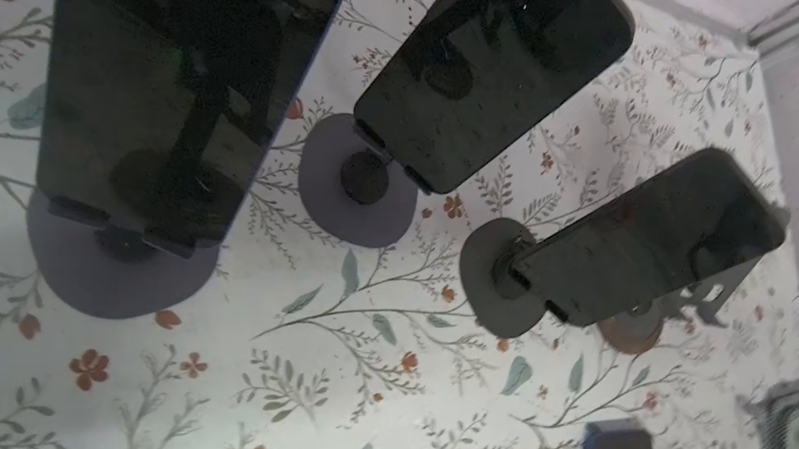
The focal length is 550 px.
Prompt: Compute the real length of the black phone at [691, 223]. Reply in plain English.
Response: My estimate is 15.0 centimetres.

